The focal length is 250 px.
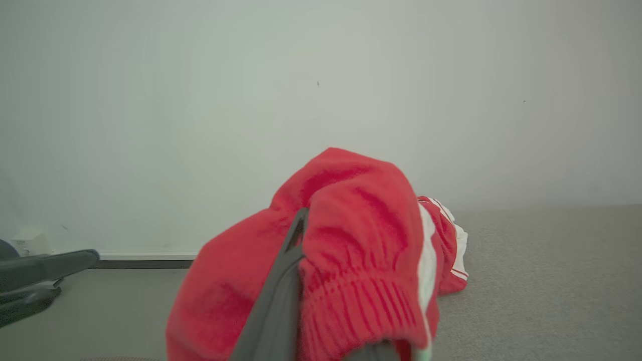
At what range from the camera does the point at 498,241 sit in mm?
381

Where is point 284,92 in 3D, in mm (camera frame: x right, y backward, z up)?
(-90, -604, 269)

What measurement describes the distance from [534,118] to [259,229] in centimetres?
80.0

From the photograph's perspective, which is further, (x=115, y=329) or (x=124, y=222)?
(x=124, y=222)

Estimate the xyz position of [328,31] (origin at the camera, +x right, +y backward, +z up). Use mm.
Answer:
(18, -545, 381)

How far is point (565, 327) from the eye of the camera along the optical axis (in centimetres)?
24.3

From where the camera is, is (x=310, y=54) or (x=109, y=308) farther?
(x=109, y=308)

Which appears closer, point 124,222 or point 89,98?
point 89,98

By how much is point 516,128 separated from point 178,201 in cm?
96.5

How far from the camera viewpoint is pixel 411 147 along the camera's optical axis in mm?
659

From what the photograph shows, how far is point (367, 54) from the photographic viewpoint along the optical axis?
0.56 meters

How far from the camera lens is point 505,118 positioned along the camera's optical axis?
0.61m

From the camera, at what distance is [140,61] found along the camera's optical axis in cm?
57.5

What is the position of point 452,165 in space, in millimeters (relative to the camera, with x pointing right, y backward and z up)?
(364, -677, 98)

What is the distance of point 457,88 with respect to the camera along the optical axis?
58.8cm

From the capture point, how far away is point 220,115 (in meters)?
0.63

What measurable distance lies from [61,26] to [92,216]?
0.53m

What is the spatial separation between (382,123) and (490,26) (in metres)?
0.31

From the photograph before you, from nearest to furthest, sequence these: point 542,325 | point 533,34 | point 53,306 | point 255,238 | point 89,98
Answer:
point 255,238 → point 542,325 → point 533,34 → point 89,98 → point 53,306

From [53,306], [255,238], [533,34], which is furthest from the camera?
[53,306]

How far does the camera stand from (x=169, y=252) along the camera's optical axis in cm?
82.8

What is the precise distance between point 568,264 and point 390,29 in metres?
0.55

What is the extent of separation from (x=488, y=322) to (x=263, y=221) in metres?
0.29
